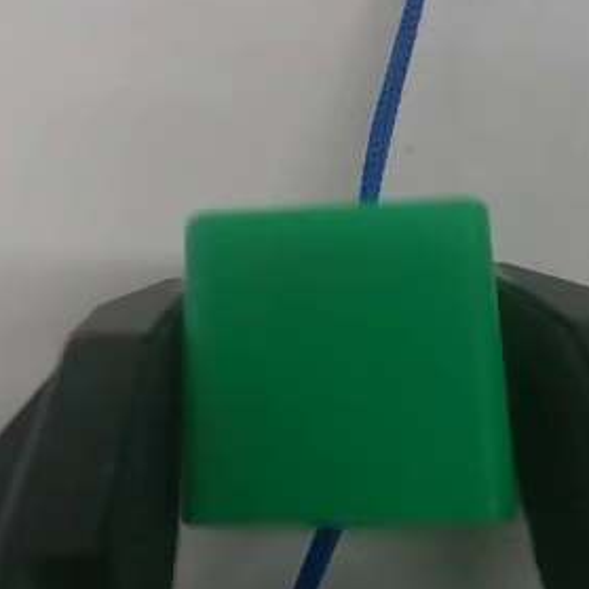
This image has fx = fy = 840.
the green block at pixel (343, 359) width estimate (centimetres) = 3.1
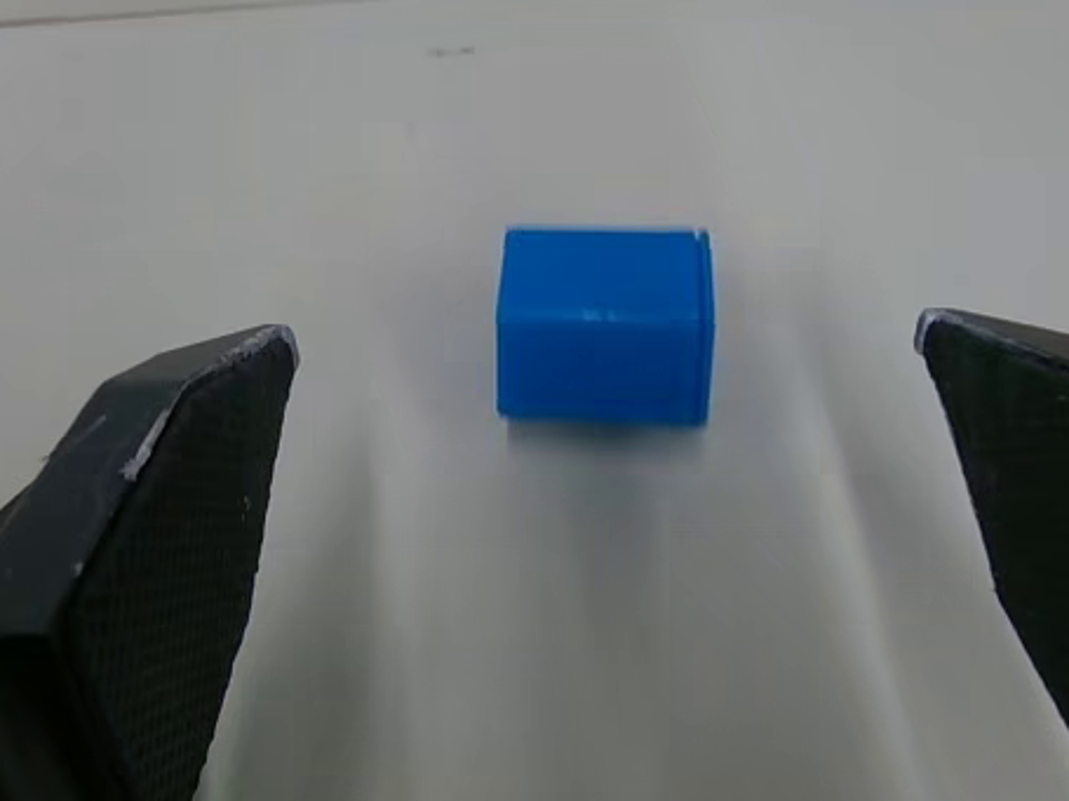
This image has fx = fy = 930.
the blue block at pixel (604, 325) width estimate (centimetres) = 3.0
